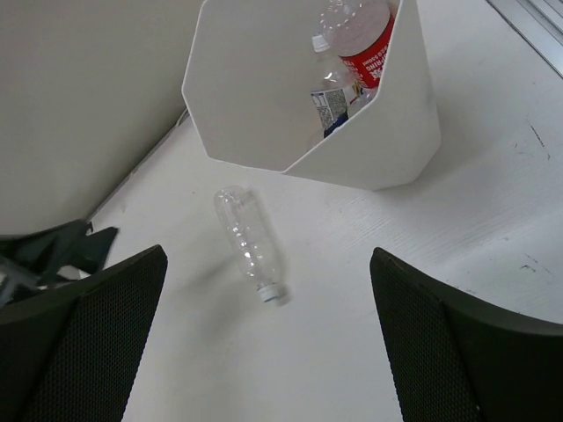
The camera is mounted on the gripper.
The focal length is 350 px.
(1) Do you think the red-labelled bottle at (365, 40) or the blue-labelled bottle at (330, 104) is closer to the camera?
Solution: The red-labelled bottle.
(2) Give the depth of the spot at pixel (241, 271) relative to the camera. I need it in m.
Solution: 0.651m.
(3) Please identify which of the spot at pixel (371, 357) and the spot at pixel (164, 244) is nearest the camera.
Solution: The spot at pixel (371, 357).
